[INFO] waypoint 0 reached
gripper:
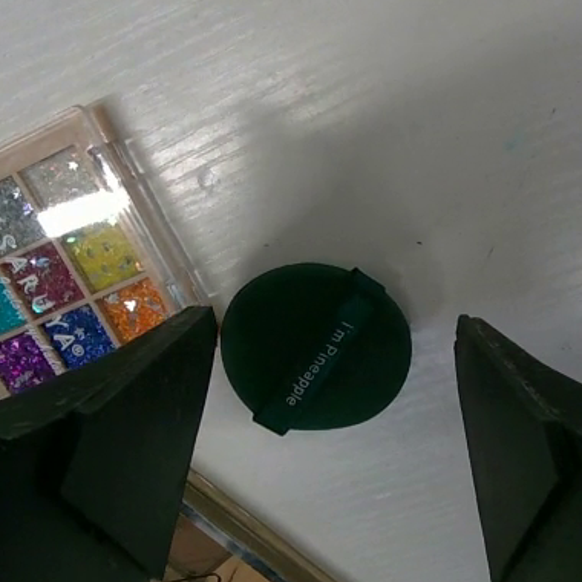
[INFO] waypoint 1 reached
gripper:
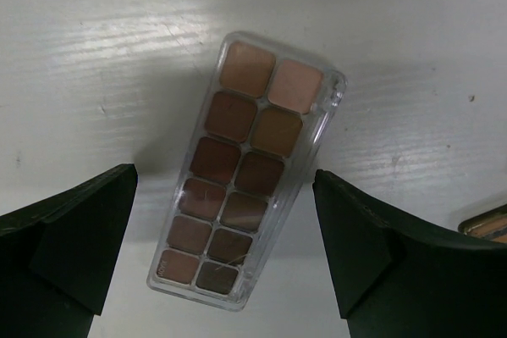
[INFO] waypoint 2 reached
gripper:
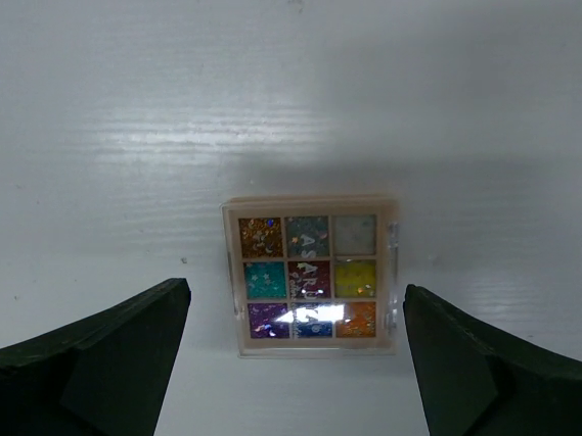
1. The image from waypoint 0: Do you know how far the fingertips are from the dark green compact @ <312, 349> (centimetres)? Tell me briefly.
1.4 cm.
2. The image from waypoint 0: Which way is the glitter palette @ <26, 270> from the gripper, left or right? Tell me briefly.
That's left.
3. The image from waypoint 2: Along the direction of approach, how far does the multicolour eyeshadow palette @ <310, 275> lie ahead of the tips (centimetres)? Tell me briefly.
Looks like 1.7 cm.
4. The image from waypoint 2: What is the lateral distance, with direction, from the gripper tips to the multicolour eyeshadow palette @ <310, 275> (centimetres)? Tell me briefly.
0.6 cm to the right, roughly.
